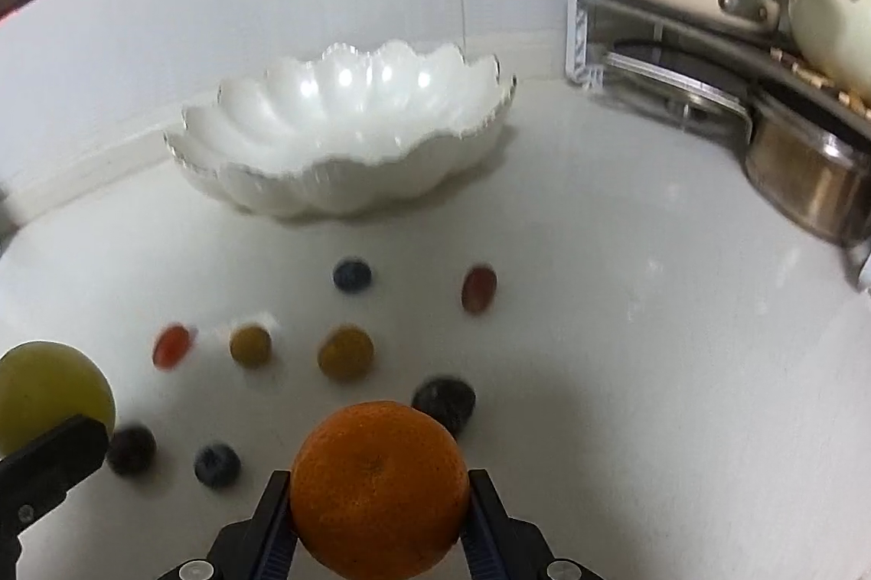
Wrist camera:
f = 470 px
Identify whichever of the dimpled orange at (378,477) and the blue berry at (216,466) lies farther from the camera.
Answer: Between the dimpled orange at (378,477) and the blue berry at (216,466), the one lying at greater depth is the blue berry.
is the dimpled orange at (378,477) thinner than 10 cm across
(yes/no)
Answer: yes
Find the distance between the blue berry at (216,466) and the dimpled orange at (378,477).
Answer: The actual distance between the blue berry at (216,466) and the dimpled orange at (378,477) is close to 128 mm.
